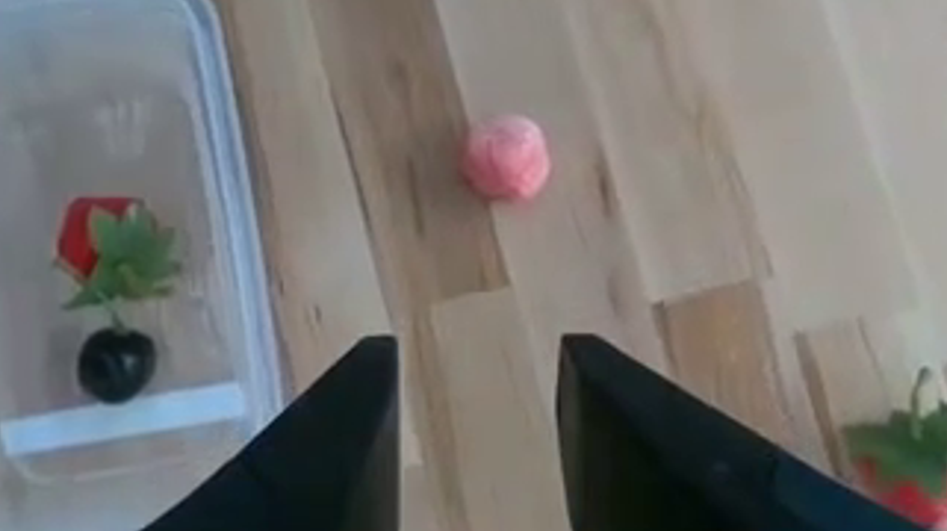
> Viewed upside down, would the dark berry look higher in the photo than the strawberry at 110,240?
Yes.
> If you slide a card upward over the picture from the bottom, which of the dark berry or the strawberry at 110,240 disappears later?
The strawberry.
